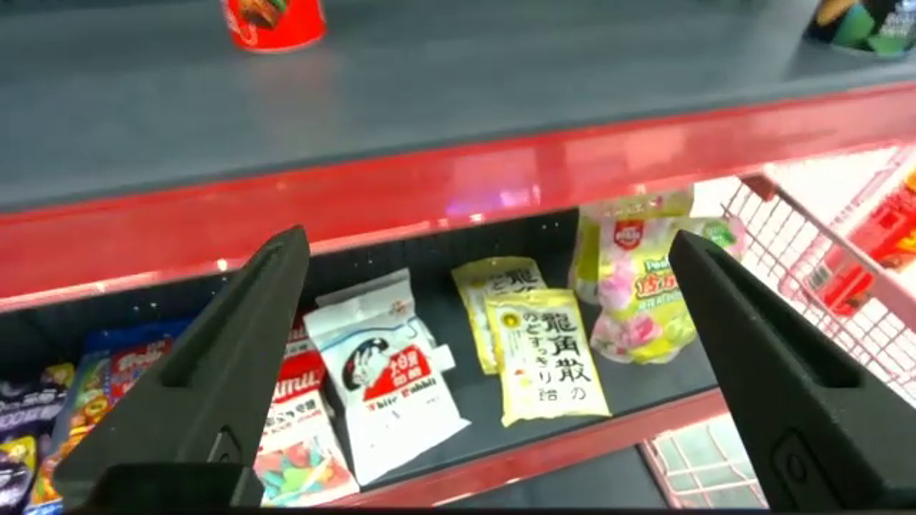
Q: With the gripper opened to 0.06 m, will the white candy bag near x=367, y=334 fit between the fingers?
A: nope
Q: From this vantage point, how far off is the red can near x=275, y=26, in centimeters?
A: It's roughly 31.5 cm from the lens.
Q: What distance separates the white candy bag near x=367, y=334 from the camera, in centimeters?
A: It's roughly 60.3 cm from the lens.
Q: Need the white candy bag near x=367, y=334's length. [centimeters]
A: 21.2 cm or so.
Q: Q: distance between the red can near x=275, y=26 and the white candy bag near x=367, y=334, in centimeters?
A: Around 38.0 cm, point to point.
